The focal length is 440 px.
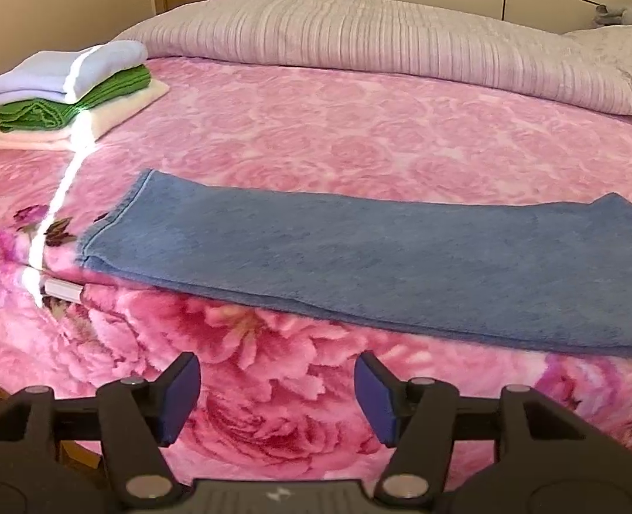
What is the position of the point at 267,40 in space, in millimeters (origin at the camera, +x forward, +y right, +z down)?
(958, -110, -529)

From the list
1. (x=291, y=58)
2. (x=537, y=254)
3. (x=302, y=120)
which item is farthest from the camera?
(x=291, y=58)

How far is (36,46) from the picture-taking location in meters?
1.54

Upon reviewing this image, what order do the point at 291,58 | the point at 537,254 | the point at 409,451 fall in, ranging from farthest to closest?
the point at 291,58, the point at 537,254, the point at 409,451

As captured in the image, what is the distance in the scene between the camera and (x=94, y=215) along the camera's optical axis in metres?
0.47

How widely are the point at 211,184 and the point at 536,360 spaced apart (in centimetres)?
42.2

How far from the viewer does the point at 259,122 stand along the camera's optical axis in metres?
0.72

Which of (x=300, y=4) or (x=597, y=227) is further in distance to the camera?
(x=300, y=4)

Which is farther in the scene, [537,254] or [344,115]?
[344,115]

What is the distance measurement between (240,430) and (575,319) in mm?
344

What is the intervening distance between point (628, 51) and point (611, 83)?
319 mm

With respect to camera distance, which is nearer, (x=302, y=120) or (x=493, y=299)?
(x=493, y=299)

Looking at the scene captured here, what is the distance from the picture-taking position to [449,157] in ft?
2.11

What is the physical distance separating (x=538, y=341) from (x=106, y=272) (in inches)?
16.14

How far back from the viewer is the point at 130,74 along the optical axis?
0.72m

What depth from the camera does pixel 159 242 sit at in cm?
41.9

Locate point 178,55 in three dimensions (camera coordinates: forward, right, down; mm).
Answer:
(1027, -359, -540)

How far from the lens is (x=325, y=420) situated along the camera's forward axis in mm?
379

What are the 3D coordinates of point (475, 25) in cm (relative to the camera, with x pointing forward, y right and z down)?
(105.0, 46.8, -65.5)

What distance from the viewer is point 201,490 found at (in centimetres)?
5.8

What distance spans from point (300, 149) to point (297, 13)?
0.58m

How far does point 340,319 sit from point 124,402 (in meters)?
0.27

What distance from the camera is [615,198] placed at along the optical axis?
20.14 inches
